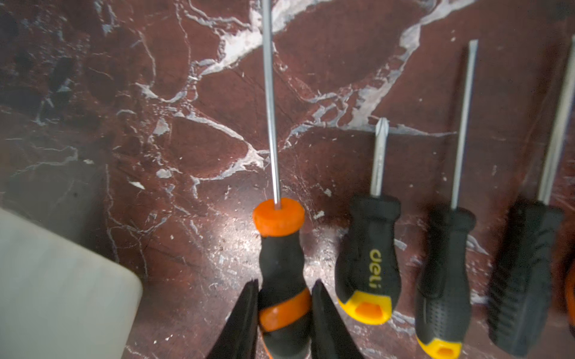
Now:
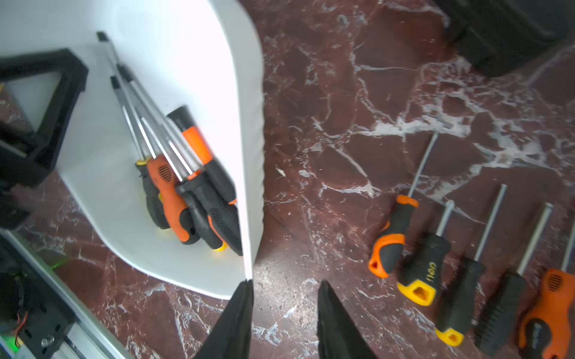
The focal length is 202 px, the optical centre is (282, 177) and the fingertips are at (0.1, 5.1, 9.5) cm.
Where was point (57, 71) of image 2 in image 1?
out of view
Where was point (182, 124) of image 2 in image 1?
out of view
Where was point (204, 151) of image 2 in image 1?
out of view
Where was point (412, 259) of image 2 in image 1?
[347, 247]
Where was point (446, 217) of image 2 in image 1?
[381, 153]
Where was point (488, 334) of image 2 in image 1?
[506, 322]
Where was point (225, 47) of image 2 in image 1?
out of view
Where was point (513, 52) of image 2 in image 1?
out of view
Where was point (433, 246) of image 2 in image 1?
[370, 219]
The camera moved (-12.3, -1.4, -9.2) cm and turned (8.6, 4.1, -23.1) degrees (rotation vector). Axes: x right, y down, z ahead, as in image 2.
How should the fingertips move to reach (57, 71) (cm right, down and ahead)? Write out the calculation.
In image 1: out of view, so can't triangulate
Depth by eye ≈ 14.7 cm
Right of the camera ≈ -16.5 cm
Down from the camera ≈ -7.2 cm
Offset = (right, down, depth) - fingertips = (-16.5, -7.2, 14.7) - (0.1, 5.1, 9.5) = (-16.6, -12.3, 5.2) cm
If I closed now, would that point be between the fingertips? no
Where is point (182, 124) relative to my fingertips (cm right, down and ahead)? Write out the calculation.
In image 1: out of view, so can't triangulate
Depth by eye ≈ 17.5 cm
Right of the camera ≈ -8.7 cm
Down from the camera ≈ -4.3 cm
Offset = (right, down, depth) - fingertips = (-8.7, -4.3, 17.5) - (0.1, 5.1, 9.5) = (-8.8, -9.4, 8.0) cm
If I closed now, would that point be between the fingertips? no
